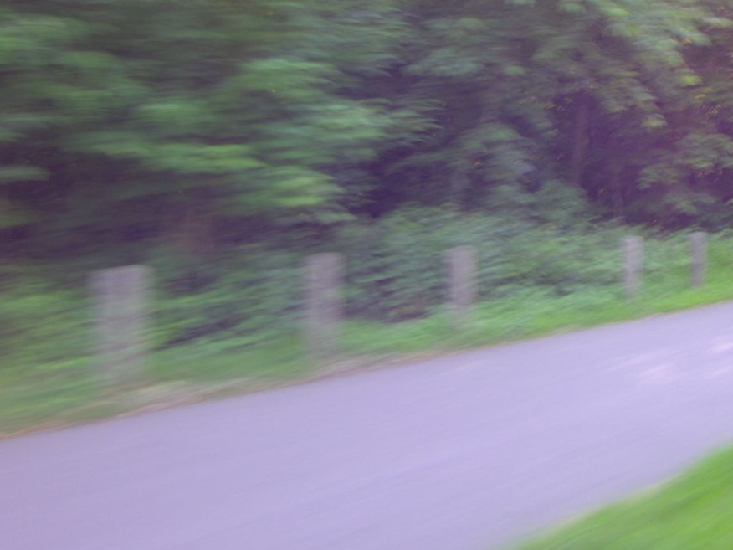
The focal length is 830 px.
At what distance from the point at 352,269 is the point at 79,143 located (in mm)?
2943

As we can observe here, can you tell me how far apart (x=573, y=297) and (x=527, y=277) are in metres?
0.78

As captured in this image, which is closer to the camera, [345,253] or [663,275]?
[345,253]

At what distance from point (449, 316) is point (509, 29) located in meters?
4.83

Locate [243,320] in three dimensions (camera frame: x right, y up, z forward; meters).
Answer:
(-1.18, -0.41, 8.38)

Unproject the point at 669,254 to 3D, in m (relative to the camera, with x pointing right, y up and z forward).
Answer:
(4.75, 0.29, 12.65)

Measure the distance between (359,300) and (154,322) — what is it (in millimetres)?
1954

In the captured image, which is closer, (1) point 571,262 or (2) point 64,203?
(2) point 64,203

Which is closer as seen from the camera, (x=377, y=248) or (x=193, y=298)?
(x=193, y=298)

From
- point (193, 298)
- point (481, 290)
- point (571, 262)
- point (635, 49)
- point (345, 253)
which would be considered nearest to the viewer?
point (193, 298)

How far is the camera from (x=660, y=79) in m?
15.7

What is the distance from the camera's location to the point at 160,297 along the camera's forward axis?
29.1ft

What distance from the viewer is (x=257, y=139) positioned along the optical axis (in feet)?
26.8

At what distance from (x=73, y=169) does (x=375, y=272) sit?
3.16m

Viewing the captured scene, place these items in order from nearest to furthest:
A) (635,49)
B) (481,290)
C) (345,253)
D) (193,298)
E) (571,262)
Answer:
(193,298) < (345,253) < (481,290) < (635,49) < (571,262)

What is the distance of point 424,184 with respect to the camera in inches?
531

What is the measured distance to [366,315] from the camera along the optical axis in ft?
29.6

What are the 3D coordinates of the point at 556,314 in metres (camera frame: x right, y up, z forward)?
(2.12, -0.43, 9.17)

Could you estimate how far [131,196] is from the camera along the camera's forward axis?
8.81 m

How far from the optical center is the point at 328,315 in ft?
28.0

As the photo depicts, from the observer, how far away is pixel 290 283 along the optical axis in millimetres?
8022

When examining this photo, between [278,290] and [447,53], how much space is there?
14.7ft

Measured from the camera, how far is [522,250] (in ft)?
34.3
